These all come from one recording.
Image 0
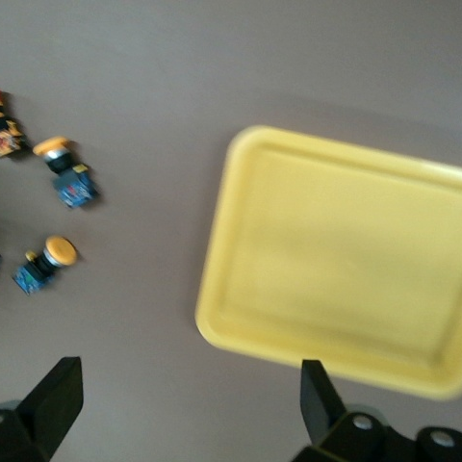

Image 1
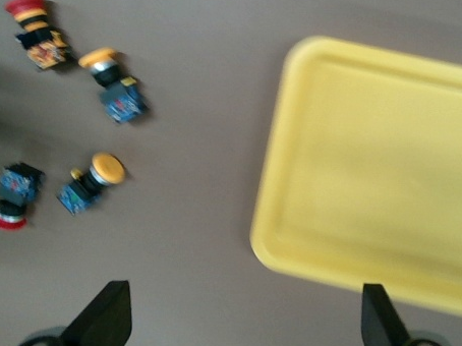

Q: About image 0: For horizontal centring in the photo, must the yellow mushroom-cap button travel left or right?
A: right
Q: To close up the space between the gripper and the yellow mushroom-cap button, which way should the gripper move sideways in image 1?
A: left
